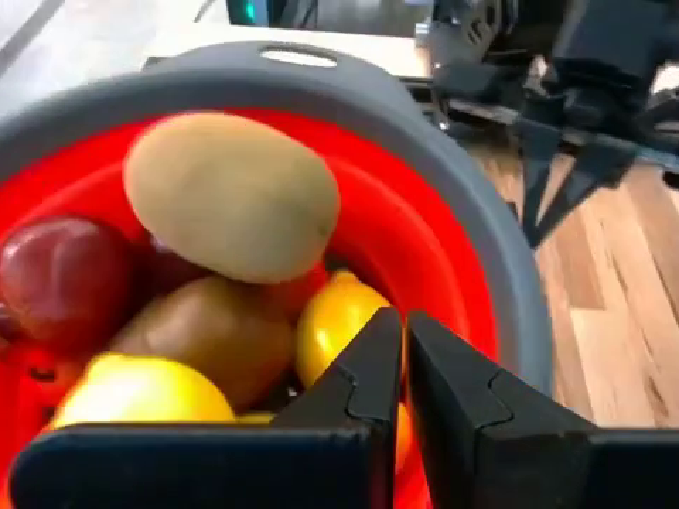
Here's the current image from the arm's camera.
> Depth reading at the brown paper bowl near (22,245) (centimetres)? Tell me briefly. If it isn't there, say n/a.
n/a
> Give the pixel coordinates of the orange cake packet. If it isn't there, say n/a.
n/a
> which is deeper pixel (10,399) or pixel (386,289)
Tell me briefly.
Pixel (386,289) is further.
